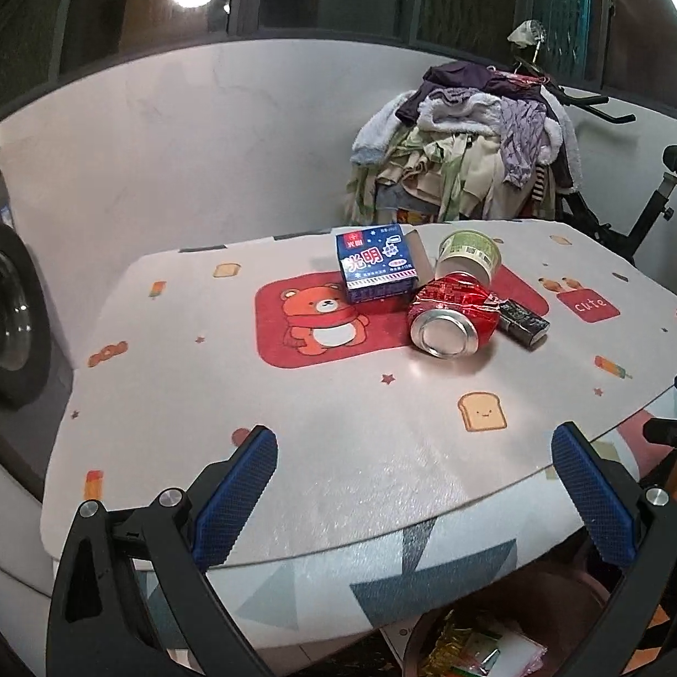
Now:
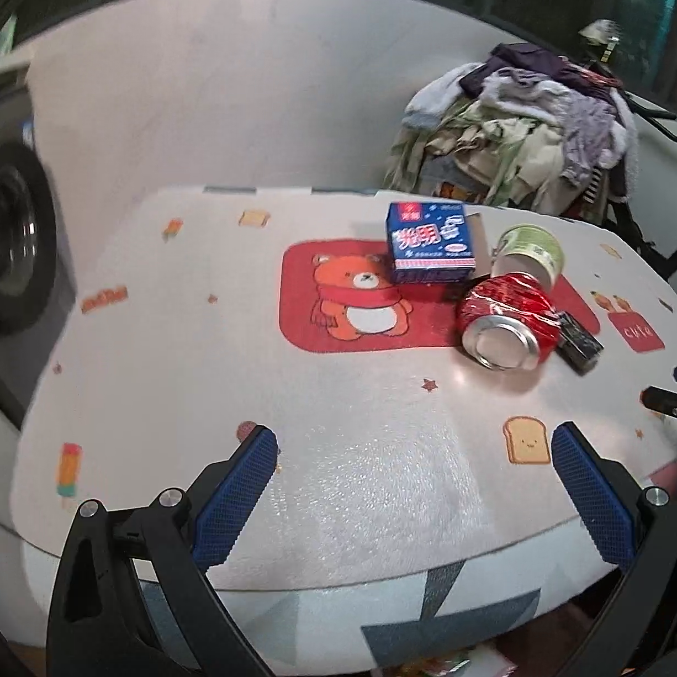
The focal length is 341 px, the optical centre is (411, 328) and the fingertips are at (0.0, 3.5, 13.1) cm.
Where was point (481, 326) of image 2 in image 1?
[422, 321]
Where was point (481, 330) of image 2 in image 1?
[422, 324]
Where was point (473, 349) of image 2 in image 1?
[422, 343]
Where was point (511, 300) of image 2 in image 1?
[452, 297]
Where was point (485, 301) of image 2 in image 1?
[429, 303]
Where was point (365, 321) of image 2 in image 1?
[329, 338]
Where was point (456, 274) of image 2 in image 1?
[403, 286]
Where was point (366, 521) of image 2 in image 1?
[344, 494]
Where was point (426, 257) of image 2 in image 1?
[372, 276]
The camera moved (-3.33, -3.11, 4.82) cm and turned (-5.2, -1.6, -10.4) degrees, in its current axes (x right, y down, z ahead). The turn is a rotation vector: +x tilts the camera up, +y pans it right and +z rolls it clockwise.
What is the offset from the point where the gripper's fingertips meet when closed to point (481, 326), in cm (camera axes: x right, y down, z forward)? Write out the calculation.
Match in image 1: (422, 321)
Lens distortion: small
With the camera's turn undone = (422, 321) rotated by (5.2, 1.6, 10.4) degrees = (435, 293)
Disparity in x = 435 − 481 = -46 px
Pixels from centre = 435 − 411 = 24 px
Depth = (focal length × move right − pixels from centre × move ahead) / disparity = (341 × (-3.33) − 24 × 4.82) / (-46) = (-1135.53 − 115.68) / (-46) = -1251.21 / (-46) = 27.2 cm
Right of the camera = (x − centre x) × depth / focal length = (481 − 411) × 27.2 / 341 = 5.6 cm
Down from the camera = (y − centre y) × depth / focal length = (326 − 328) × 27.2 / 341 = -0.2 cm
Offset = (right, down, depth) − fingertips = (5.6, -0.2, 27.2) − (0.0, 3.5, 13.1) = (5.6, -3.7, 14.1) cm
Between the fingers? no
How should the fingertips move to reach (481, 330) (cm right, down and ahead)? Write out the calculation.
Match in image 1: (422, 324)
Lens distortion: small
With the camera's turn undone = (422, 324) rotated by (5.2, 1.6, 10.4) degrees = (435, 296)
Disparity in x = 435 − 481 = -46 px
Pixels from centre = 435 − 411 = 24 px
Depth = (focal length × move right − pixels from centre × move ahead) / disparity = (341 × (-3.33) − 24 × 4.82) / (-46) = (-1135.53 − 115.68) / (-46) = -1251.21 / (-46) = 27.2 cm
Right of the camera = (x − centre x) × depth / focal length = (481 − 411) × 27.2 / 341 = 5.6 cm
Down from the camera = (y − centre y) × depth / focal length = (330 − 328) × 27.2 / 341 = 0.2 cm
Offset = (right, down, depth) − fingertips = (5.6, 0.2, 27.2) − (0.0, 3.5, 13.1) = (5.6, -3.3, 14.1) cm
Between the fingers? no
